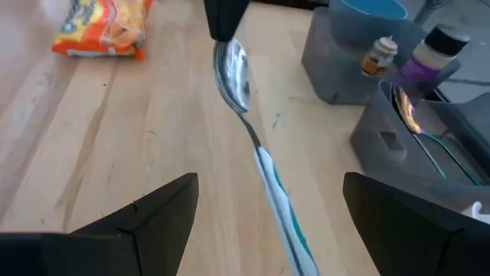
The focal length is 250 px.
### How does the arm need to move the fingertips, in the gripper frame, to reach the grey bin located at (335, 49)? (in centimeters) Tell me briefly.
The grey bin located at (335, 49) is 10.4 cm right, 5.2 cm up and 24.3 cm forward.

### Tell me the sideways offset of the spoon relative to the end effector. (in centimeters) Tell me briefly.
Just about 1.9 cm left.

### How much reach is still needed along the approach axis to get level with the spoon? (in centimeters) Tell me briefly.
Around 4.8 cm to go.

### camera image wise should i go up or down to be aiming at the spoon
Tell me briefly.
Shift up.

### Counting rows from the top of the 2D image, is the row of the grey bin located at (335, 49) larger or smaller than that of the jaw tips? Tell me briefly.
The row number is smaller for the grey bin located at (335, 49).

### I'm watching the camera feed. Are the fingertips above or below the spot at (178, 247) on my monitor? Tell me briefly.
The fingertips appear above the spot at (178, 247) in the camera image.

